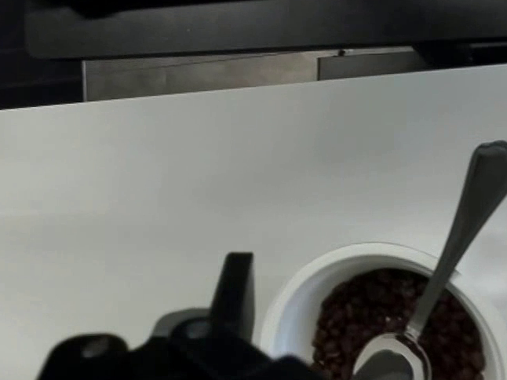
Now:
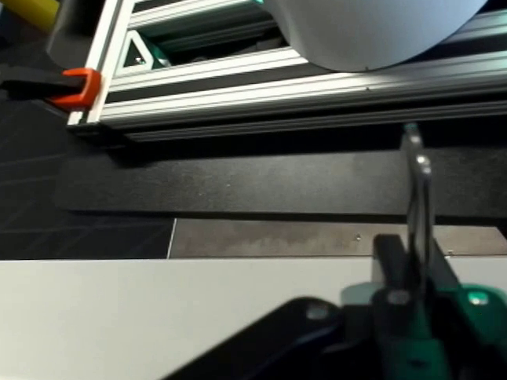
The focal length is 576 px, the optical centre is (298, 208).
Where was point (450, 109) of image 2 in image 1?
out of view
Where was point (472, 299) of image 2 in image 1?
on the gripper
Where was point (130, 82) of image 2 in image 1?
out of view
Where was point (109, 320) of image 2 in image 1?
[123, 144]
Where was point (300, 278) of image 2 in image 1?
[263, 99]
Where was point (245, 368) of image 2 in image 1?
on the gripper
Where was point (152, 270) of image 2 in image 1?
[149, 104]
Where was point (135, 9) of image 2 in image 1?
out of view
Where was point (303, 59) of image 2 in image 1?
out of view
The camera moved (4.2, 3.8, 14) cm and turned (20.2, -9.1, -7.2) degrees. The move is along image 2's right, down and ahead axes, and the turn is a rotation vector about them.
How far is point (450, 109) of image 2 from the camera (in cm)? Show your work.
Match in image 1: out of view, so can't triangulate
Depth by eye ≈ 29.8 cm
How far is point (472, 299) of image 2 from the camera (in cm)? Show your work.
Match in image 1: it moves with the camera, so can't triangulate
Depth by eye ≈ 12.7 cm
